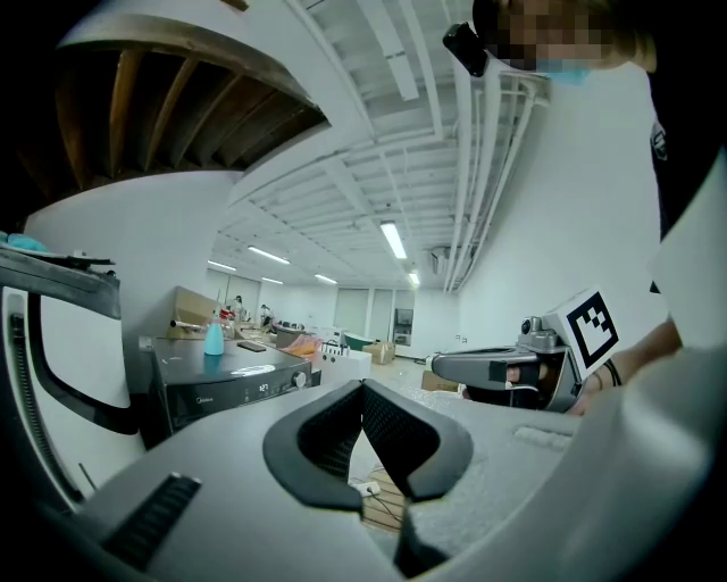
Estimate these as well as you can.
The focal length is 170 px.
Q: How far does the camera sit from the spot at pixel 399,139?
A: 3.3 ft
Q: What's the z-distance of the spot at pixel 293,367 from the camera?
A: 2.2 ft
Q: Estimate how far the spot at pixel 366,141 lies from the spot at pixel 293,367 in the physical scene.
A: 5.3 ft
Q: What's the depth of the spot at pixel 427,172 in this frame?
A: 5.1 ft
